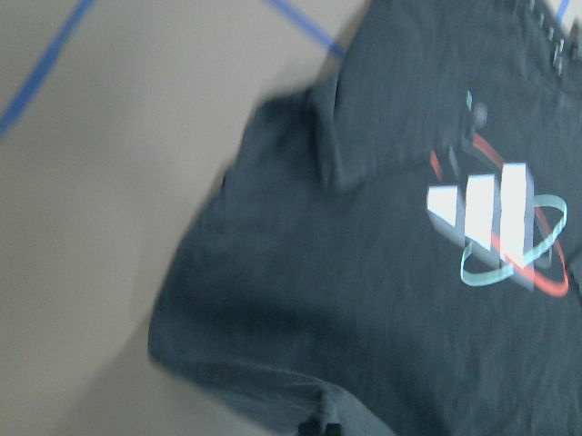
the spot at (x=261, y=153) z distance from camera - 339 mm
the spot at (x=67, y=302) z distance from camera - 282 mm
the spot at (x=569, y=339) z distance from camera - 449 mm
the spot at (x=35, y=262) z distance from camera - 274 mm
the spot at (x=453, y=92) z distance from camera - 411 mm
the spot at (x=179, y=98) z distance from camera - 324 mm
